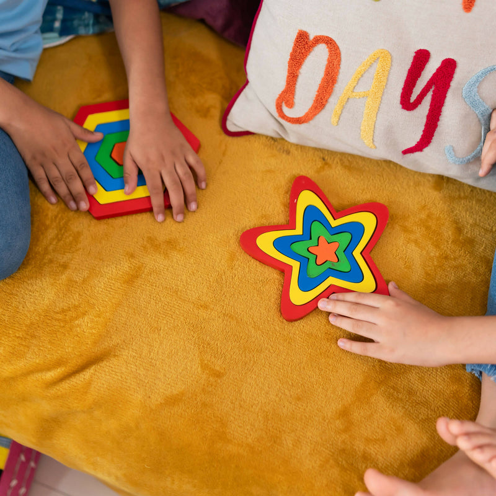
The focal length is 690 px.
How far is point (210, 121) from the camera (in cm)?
89.7
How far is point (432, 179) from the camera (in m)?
0.864
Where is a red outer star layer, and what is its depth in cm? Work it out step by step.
Position in the image: (292, 225)
Edge pixels: (267, 265), (389, 214)
Apparent size = sqrt((389 - 267)**2 + (265 - 214)**2) = 132 px
Real size ~ 15.3 cm
Distance from the camera = focal length * real size / apparent size = 690 * 15.3 / 132 = 80.0 cm
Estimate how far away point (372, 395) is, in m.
0.751
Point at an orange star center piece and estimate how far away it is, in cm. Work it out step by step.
Position in the image: (325, 251)
Edge pixels: (310, 252), (338, 247)
Apparent size = sqrt((338 - 310)**2 + (252 - 247)**2) = 28 px
Real size ~ 3.4 cm
Distance from the camera = focal length * real size / apparent size = 690 * 3.4 / 28 = 83.8 cm
